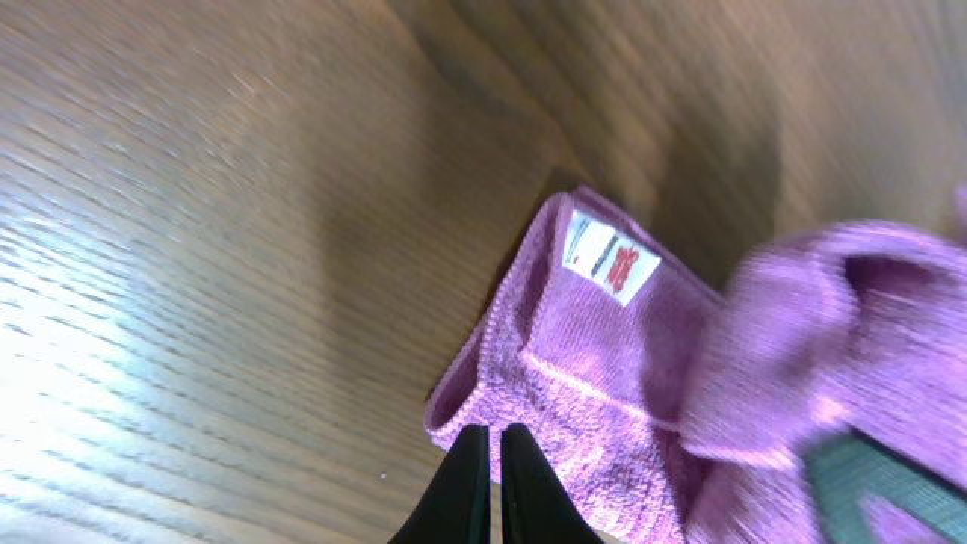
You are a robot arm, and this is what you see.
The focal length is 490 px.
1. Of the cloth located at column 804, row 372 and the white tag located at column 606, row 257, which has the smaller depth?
the cloth
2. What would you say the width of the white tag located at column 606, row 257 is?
2.3 centimetres
